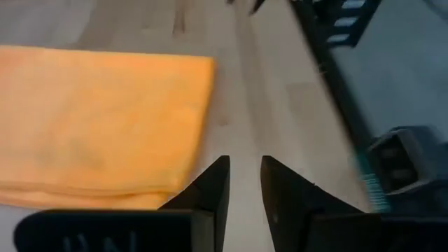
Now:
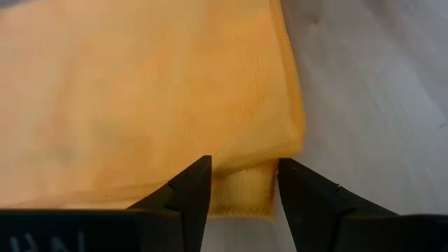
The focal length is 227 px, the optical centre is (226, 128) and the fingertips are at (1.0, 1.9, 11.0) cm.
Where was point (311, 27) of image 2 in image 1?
[220, 127]
